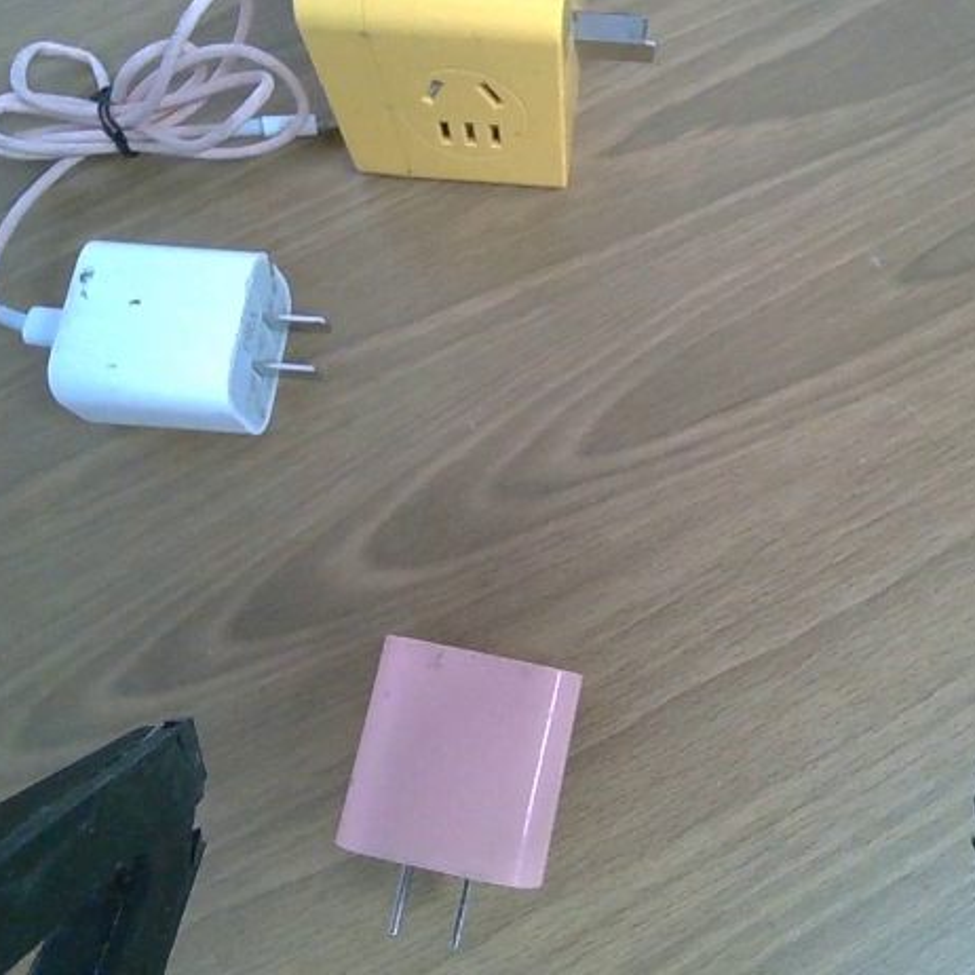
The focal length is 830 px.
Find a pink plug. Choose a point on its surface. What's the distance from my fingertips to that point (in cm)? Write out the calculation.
Where the fingertips would meet: pixel (585, 774), depth ≈ 9.5 cm
Pink plug: pixel (463, 752), depth ≈ 16.1 cm
Ahead = object depth - fingertip depth = 16.1 - 9.5 = 6.6 cm
Right of the fingertips ≈ -2.3 cm
Down from the fingertips ≈ 1.9 cm
Total distance = √(ahead² + right² + down²) = √(6.6² + (-2.3)² + 1.9²) = 7.2 cm
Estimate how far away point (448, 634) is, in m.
0.195
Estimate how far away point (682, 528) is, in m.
0.202
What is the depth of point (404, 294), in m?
0.220
